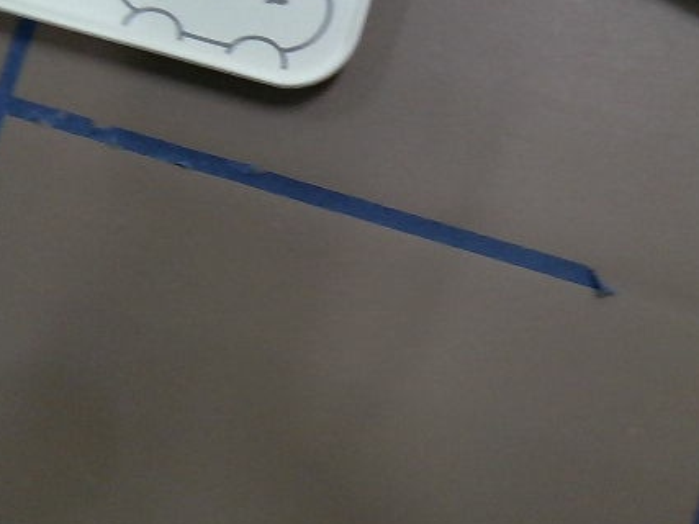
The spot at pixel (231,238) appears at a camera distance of 14.8 inches.
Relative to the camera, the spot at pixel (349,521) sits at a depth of 14.5 inches.
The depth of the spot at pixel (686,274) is 14.6 inches.
